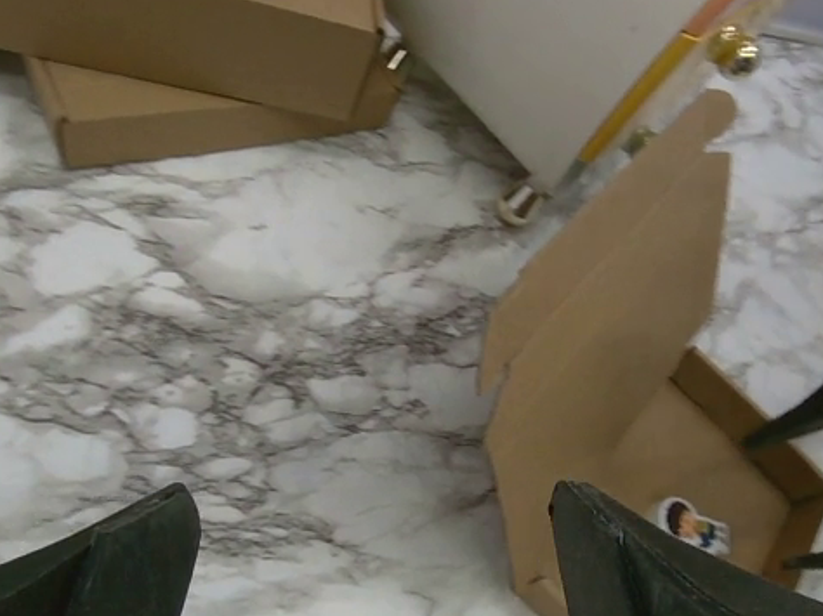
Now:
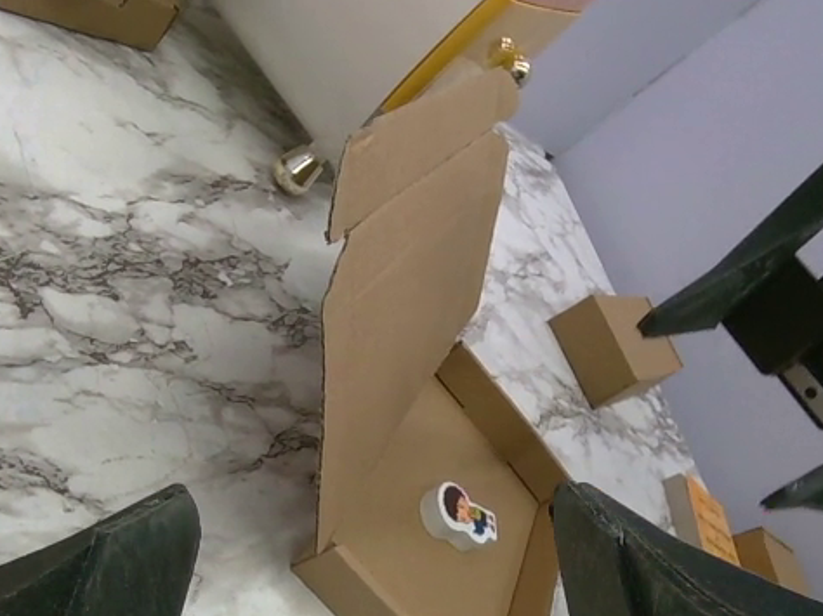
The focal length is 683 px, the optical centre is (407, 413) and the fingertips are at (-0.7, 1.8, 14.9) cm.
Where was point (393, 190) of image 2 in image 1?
[559, 298]
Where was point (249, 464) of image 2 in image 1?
[474, 499]
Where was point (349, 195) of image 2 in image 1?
[508, 332]
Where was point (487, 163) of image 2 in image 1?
[695, 199]
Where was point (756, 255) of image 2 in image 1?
out of view
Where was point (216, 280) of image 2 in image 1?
[445, 334]
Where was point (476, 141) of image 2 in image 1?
[679, 178]
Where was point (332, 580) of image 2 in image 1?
[544, 601]
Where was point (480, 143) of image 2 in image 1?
[685, 176]
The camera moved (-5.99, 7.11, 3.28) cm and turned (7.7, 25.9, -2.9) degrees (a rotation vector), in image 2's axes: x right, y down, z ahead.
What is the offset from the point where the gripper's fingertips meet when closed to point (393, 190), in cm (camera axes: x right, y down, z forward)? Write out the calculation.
Same point in image 1: (559, 298)
Lens distortion: small
Without the rotation = (559, 298) rotated by (-7.7, -25.9, 2.9) degrees = (248, 392)
Shift in y = 392 − 190 = 202 px
Pixels from centre = 392 − 413 = -21 px
Depth = (focal length × move down − pixels from centre × move ahead) / shift = (683 × 7.11 − (-21) × 3.28) / 202 = (4856.13 − (-68.88)) / 202 = 4925.01 / 202 = 24.4 cm
Right of the camera = (x − centre x) × depth / focal length = (393 − 407) × 24.4 / 683 = -0.5 cm
Down from the camera = (y − centre y) × depth / focal length = (190 − 413) × 24.4 / 683 = -8.0 cm
Offset = (right, down, depth) − fingertips = (-0.5, -8.0, 24.4) − (-0.7, 1.8, 14.9) = (0.2, -9.8, 9.5) cm
Between the fingers? no
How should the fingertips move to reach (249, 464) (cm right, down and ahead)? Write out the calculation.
Same point in image 1: (474, 499)
Lens distortion: small
Without the rotation = (474, 499) rotated by (-7.7, -25.9, 2.9) degrees = (144, 600)
Shift in y = 600 − 464 = 136 px
Pixels from centre = 600 − 413 = 187 px
Depth = (focal length × move down − pixels from centre × move ahead) / shift = (683 × 7.11 − 187 × 3.28) / 136 = (4856.13 − 613.36) / 136 = 4242.77 / 136 = 31.2 cm
Right of the camera = (x − centre x) × depth / focal length = (249 − 407) × 31.2 / 683 = -7.2 cm
Down from the camera = (y − centre y) × depth / focal length = (464 − 413) × 31.2 / 683 = 2.3 cm
Offset = (right, down, depth) − fingertips = (-7.2, 2.3, 31.2) − (-0.7, 1.8, 14.9) = (-6.5, 0.5, 16.3) cm
Between the fingers? no
